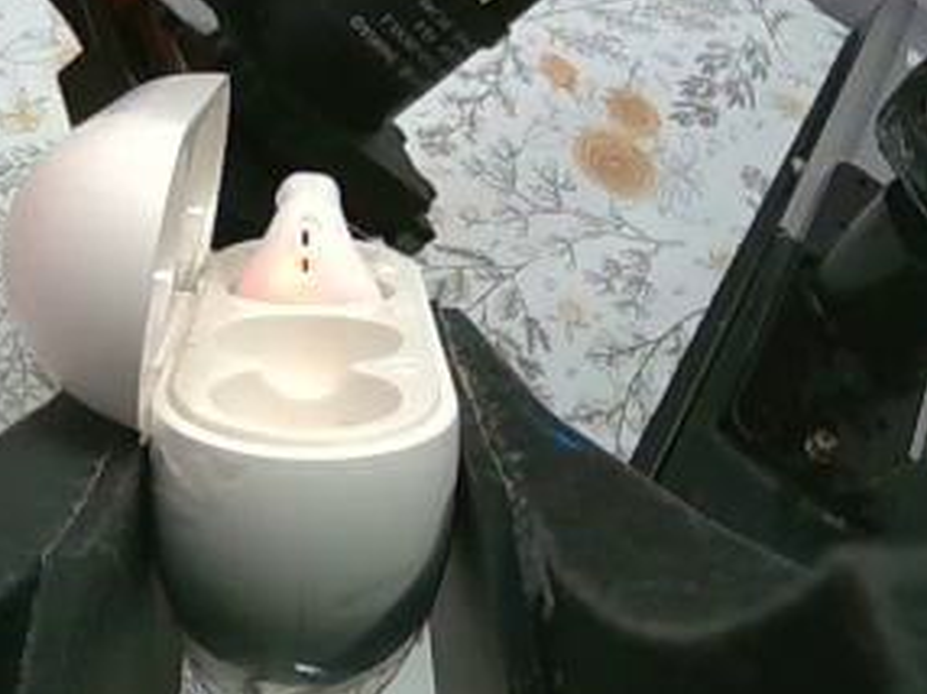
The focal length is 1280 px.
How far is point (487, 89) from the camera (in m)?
0.56
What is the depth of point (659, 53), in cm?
62.9
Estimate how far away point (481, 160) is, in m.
0.53
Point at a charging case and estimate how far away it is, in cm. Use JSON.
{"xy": [299, 423], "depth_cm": 9.5}
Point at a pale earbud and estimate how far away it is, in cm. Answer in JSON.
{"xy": [306, 264], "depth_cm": 12.0}
